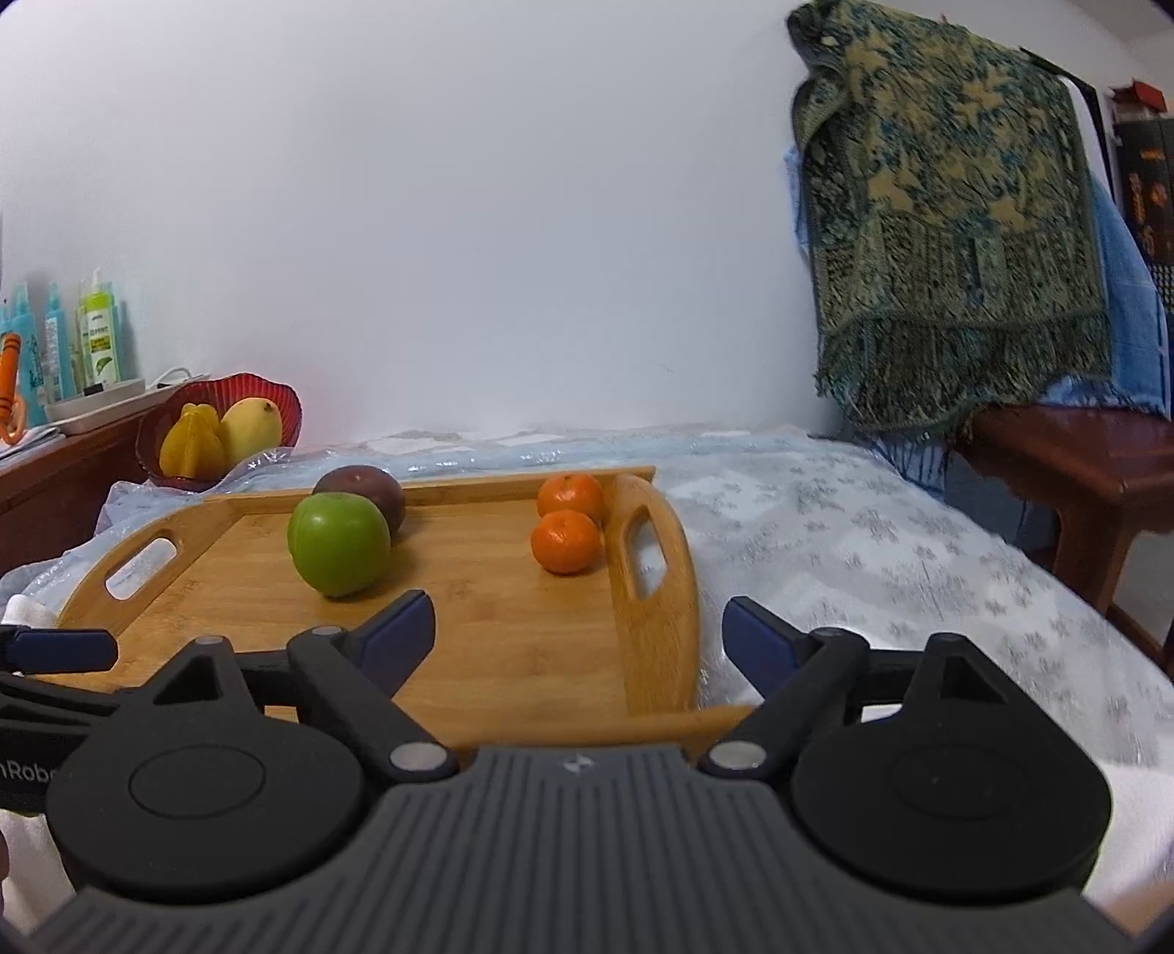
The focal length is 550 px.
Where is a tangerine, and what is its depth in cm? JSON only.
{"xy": [564, 541], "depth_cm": 28.7}
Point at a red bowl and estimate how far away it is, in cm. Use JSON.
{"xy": [221, 392], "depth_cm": 62.2}
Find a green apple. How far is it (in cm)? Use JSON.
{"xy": [336, 534], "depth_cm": 26.1}
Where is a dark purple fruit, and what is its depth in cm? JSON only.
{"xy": [376, 481], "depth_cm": 33.4}
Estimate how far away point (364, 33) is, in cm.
57.6
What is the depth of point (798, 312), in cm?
72.0
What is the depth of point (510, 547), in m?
0.329
